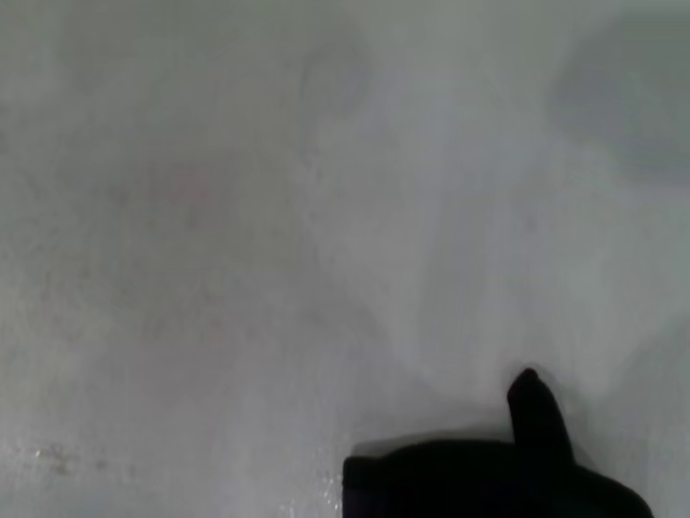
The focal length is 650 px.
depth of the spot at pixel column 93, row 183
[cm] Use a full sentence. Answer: The distance between the lens and the spot at pixel column 93, row 183 is 23.7 centimetres.
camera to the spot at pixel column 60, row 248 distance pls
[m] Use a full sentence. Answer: In this image, the depth of the spot at pixel column 60, row 248 is roughly 0.238 metres.
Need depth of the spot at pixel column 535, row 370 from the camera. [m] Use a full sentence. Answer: Looking through the camera, the spot at pixel column 535, row 370 is about 0.216 metres away.
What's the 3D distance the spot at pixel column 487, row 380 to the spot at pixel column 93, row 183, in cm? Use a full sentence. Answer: The 3D distance between the spot at pixel column 487, row 380 and the spot at pixel column 93, row 183 comes to 15.5 centimetres.
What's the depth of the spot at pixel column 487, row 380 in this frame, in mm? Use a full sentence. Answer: The depth of the spot at pixel column 487, row 380 is 218 millimetres.
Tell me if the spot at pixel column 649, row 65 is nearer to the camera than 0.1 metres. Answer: no
